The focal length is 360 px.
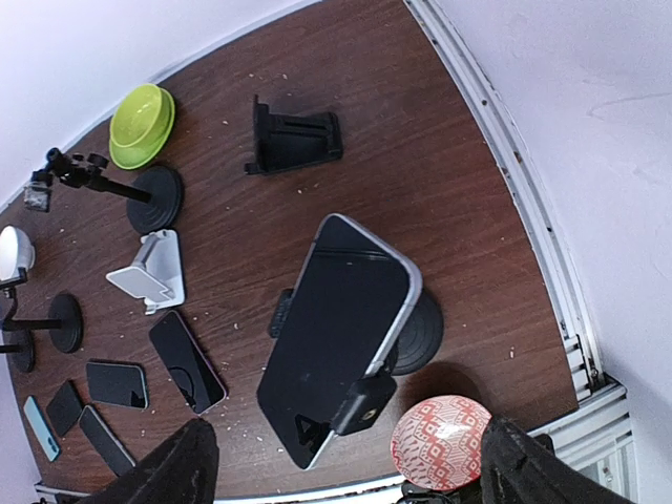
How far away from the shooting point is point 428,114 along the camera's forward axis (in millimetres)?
435

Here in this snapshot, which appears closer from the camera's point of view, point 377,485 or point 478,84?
point 377,485

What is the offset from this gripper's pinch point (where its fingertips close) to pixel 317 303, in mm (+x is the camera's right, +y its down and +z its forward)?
(-14, -25, 97)

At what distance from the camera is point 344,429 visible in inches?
6.27

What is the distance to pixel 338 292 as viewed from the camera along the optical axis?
0.178 metres

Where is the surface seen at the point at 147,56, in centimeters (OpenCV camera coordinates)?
(-34.1, -34.0, 49.9)

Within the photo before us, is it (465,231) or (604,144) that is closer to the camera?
(604,144)

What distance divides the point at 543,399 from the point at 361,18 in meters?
0.597

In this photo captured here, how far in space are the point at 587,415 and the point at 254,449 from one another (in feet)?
1.467

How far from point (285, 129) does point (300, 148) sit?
0.185 ft

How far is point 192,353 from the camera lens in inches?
17.85

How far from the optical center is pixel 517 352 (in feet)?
1.245

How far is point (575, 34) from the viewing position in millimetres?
234

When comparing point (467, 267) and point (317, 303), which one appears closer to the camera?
point (317, 303)

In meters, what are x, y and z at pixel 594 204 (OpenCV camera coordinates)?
(0.280, -0.050, 0.322)

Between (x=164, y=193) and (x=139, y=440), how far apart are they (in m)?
0.407

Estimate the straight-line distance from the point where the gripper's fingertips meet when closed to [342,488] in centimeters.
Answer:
40.2

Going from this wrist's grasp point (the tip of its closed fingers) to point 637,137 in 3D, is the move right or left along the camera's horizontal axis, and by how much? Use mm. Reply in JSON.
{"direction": "right", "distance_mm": 248}

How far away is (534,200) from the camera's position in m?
0.413

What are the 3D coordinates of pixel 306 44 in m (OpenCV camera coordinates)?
(-0.054, -0.316, 0.487)

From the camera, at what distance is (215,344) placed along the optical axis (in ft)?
1.498

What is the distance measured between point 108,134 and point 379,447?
2.279 ft

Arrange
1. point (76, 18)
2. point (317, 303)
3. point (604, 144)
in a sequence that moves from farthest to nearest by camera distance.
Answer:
point (76, 18), point (604, 144), point (317, 303)

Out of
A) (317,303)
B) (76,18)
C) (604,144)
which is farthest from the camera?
(76,18)

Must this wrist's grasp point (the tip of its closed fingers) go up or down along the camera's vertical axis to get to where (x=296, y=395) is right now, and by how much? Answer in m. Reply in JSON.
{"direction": "down", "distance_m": 0.031}

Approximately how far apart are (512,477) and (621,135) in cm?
31.0

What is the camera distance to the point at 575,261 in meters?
0.394
